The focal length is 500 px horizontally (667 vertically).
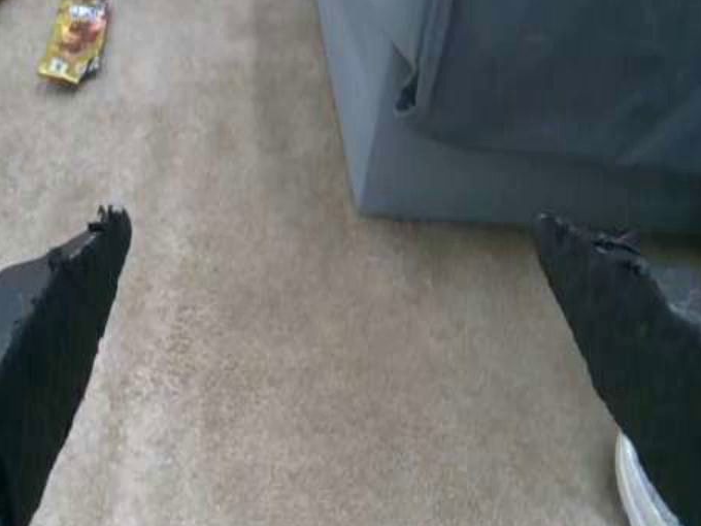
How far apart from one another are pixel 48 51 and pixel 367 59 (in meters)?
0.469

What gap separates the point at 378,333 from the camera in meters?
0.522

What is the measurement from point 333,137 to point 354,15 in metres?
0.136

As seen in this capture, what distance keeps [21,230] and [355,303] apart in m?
0.364

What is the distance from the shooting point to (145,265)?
0.511 meters

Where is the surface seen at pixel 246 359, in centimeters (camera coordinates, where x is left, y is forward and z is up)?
(9.9, 47.4, -6.9)

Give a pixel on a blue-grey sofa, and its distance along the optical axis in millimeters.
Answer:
(541, 34), 439 millimeters

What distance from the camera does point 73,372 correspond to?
8.3cm

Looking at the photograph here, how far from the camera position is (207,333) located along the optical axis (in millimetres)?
481

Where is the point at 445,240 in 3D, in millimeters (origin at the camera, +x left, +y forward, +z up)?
(-111, 616, 20)

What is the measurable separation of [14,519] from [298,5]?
91.8 centimetres

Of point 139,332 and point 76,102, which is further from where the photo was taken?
point 76,102

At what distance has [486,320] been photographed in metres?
0.560

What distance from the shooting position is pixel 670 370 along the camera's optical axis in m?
0.091

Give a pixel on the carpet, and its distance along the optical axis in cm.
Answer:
(243, 373), 46.5 cm

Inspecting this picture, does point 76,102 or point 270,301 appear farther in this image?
point 76,102

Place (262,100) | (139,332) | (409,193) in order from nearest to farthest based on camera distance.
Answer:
(139,332), (409,193), (262,100)

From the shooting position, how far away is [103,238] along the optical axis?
0.313 feet

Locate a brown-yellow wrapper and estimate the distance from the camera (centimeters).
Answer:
[74,37], 70.5 centimeters

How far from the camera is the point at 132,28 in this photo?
761 millimetres
